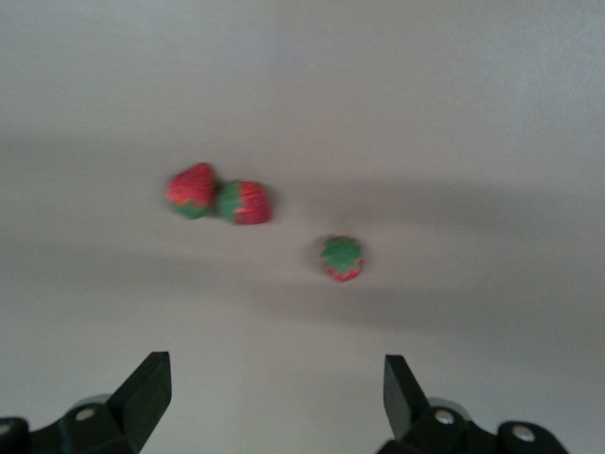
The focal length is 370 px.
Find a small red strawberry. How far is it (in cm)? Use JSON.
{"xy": [341, 255], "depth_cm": 25.5}
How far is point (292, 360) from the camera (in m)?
0.312
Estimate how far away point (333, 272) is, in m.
0.256
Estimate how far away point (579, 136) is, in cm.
24.4
